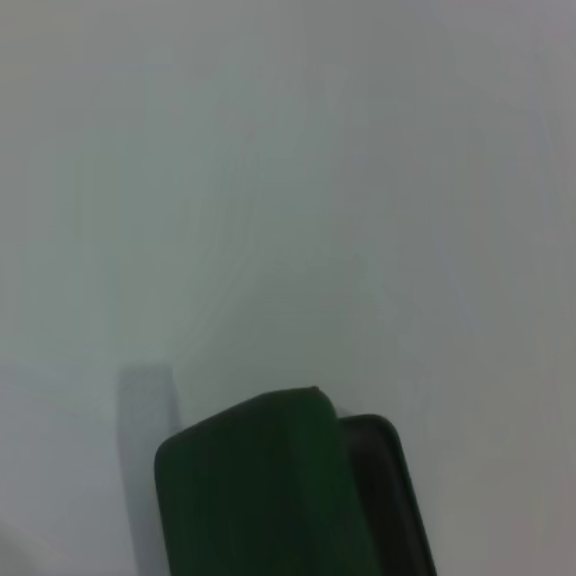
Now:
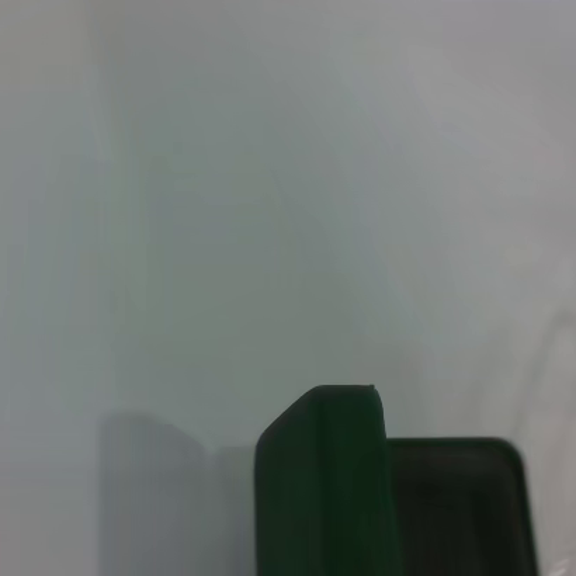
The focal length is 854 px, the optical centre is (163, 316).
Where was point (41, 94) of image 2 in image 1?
out of view
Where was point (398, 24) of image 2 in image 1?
out of view
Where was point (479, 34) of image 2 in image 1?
out of view
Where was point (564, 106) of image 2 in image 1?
out of view
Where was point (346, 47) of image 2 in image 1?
out of view
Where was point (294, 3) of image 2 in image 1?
out of view
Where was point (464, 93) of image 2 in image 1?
out of view
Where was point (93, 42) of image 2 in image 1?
out of view
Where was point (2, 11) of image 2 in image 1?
out of view
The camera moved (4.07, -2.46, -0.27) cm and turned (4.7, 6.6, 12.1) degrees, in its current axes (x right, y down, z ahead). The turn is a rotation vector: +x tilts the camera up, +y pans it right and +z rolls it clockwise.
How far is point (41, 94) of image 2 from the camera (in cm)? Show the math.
In image 1: out of view, so can't triangulate
Estimated depth ≈ 42.0 cm
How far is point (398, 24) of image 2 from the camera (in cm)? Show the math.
In image 1: out of view, so can't triangulate
Estimated depth ≈ 50.0 cm
